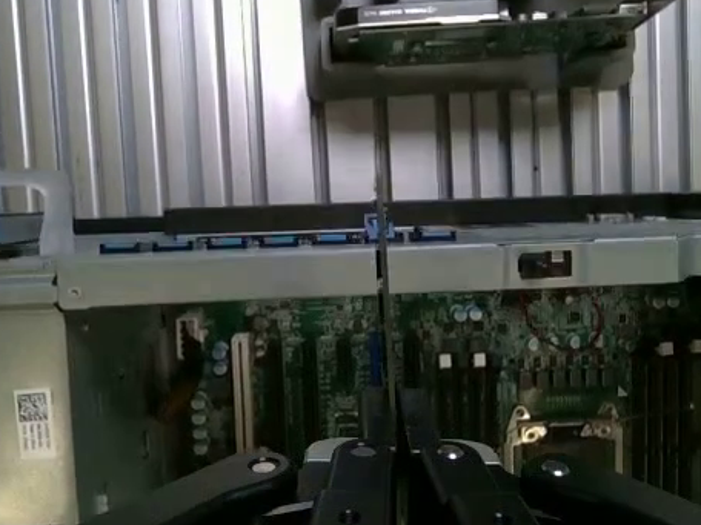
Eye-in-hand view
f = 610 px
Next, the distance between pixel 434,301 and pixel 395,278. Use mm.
164 mm.

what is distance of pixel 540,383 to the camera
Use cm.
37.7 cm.

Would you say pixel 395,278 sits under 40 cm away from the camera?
Yes.

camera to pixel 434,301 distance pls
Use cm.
37.6 cm.

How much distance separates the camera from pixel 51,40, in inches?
14.3 in.

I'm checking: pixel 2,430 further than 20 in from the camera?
No.

